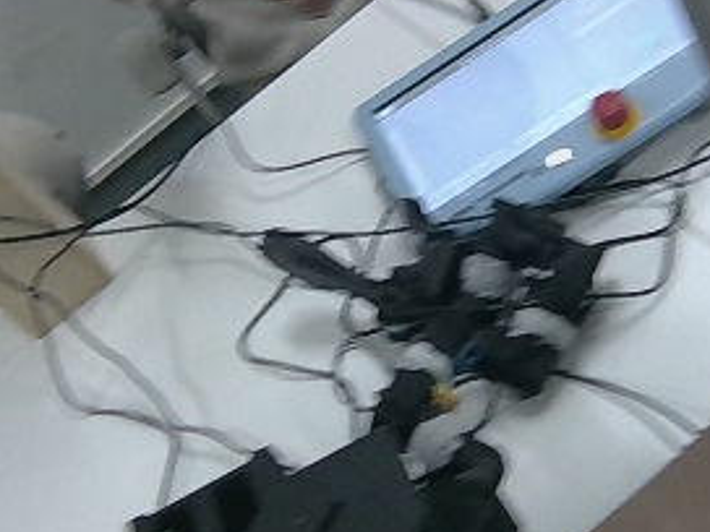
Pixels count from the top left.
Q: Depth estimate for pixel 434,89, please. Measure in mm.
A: Pixel 434,89 sits about 1078 mm away.
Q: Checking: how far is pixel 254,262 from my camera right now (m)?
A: It's roughly 1.14 m from the lens.
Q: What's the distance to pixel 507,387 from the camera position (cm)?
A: 86 cm.
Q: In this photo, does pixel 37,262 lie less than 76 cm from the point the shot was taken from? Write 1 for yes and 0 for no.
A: 0
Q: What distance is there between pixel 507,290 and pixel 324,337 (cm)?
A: 21 cm or so.
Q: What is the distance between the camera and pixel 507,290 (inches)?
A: Its depth is about 35 in.
